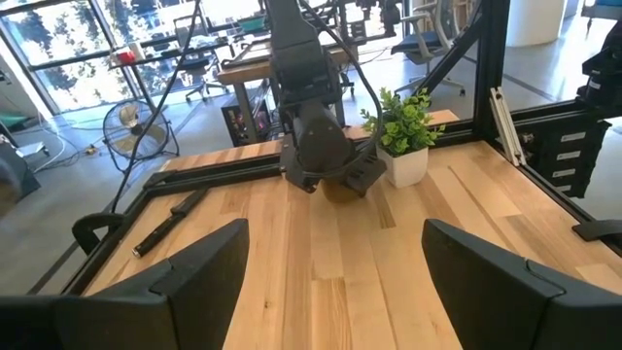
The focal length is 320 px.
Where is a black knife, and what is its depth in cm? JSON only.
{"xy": [180, 210], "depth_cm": 60.3}
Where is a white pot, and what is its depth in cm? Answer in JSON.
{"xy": [406, 166], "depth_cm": 52.0}
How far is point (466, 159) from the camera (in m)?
0.59
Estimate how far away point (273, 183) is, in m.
0.65
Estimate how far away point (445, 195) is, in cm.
50.9
